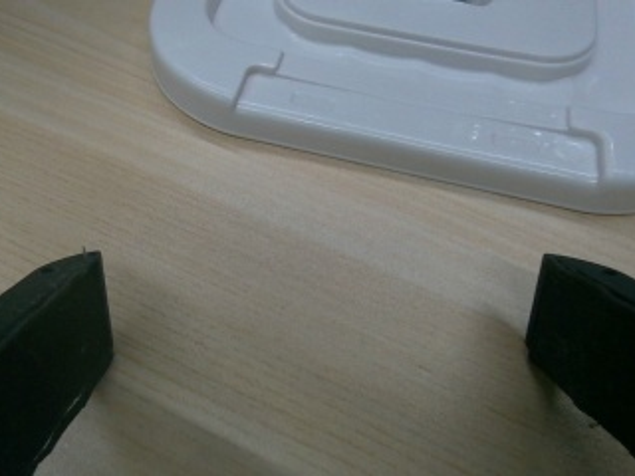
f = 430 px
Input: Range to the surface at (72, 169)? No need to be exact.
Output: ~0.11 metres
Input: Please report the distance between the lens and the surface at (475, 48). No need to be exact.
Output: ~0.13 metres
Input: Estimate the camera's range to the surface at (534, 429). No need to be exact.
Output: ~0.09 metres
